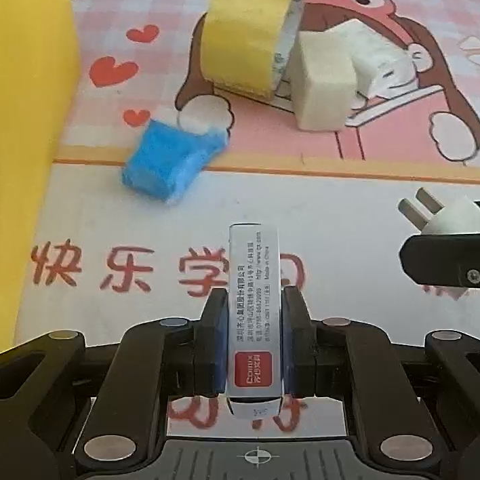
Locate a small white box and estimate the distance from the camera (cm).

(254, 305), 13.2 centimetres

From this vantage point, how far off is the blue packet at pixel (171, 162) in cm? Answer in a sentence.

It's about 26.3 centimetres away.

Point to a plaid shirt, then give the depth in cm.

I can't tell, because I don't see any plaid shirt.

